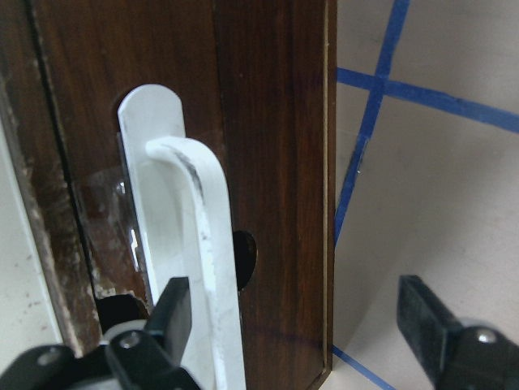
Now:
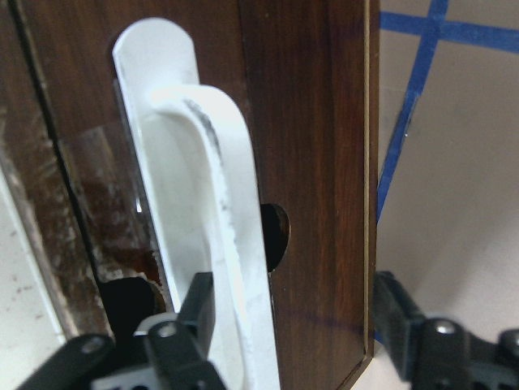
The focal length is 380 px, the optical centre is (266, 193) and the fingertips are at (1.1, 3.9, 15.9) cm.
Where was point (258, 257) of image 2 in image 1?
[230, 277]
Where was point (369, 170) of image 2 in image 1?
[327, 200]
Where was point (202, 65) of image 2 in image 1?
[187, 119]
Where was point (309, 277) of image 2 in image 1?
[273, 295]
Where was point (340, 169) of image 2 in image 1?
[302, 200]
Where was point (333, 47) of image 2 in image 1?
[296, 98]
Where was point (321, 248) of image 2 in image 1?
[284, 269]
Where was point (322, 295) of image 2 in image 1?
[285, 312]
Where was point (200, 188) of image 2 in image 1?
[183, 219]
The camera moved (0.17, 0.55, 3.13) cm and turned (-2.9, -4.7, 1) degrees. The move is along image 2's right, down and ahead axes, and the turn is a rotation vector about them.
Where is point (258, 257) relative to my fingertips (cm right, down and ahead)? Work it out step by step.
Same point in image 1: (230, 277)
Lens distortion: small
Without the rotation = (230, 277) rotated by (2.9, 4.7, -1) degrees = (263, 257)
Shift in x = 263 − 258 = 5 px, too small to triangulate
Depth ≈ 13.3 cm
Right of the camera = (x − centre x) × depth ÷ focal length = (258 − 266) × 13.3 ÷ 380 = -0.3 cm
Down from the camera = (y − centre y) × depth ÷ focal length = (257 − 193) × 13.3 ÷ 380 = 2.2 cm
Offset = (right, down, depth) − fingertips = (-0.3, 2.2, 13.3) − (1.1, 3.9, 15.9) = (-1.4, -1.7, -2.6) cm
Between the fingers? no
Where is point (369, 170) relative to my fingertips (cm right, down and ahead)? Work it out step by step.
Same point in image 1: (327, 200)
Lens distortion: small, but the point shifts too little to triangulate reliably
Depth ≈ 25.4 cm
Right of the camera = (x − centre x) × depth ÷ focal length = (369 − 266) × 25.4 ÷ 380 = 6.9 cm
Down from the camera = (y − centre y) × depth ÷ focal length = (170 − 193) × 25.4 ÷ 380 = -1.5 cm
Offset = (right, down, depth) − fingertips = (6.9, -1.5, 25.4) − (1.1, 3.9, 15.9) = (5.8, -5.4, 9.5) cm
Between the fingers? no
